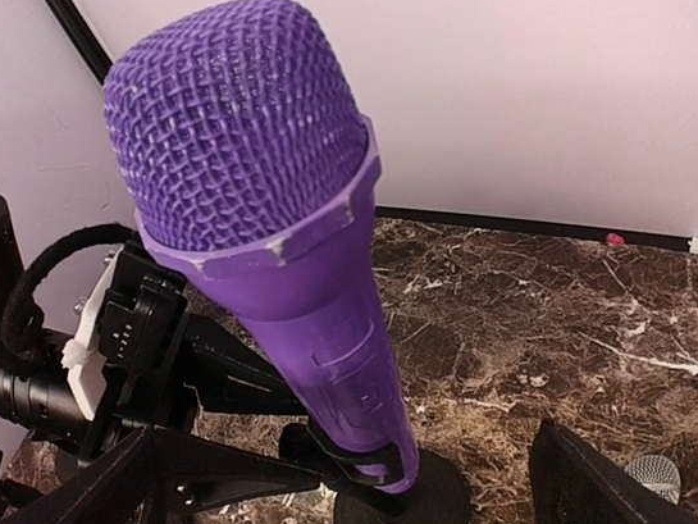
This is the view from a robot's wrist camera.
Distance from the claw tips to the purple microphone is estimated at 7cm.
